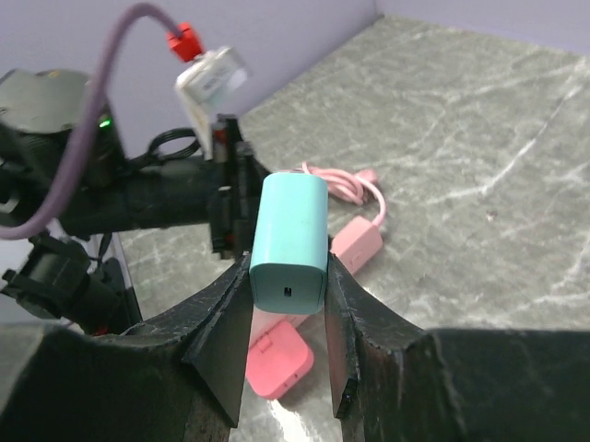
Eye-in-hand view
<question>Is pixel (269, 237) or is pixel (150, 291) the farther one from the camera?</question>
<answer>Pixel (150, 291), it's more distant.</answer>
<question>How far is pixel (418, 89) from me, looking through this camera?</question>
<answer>About 0.582 m.</answer>
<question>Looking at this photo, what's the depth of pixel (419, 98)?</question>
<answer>It's about 0.568 m away.</answer>
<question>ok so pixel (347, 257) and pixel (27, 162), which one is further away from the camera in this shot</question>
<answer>I'd go with pixel (347, 257).</answer>
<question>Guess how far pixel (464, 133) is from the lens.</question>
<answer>Approximately 0.489 m.</answer>
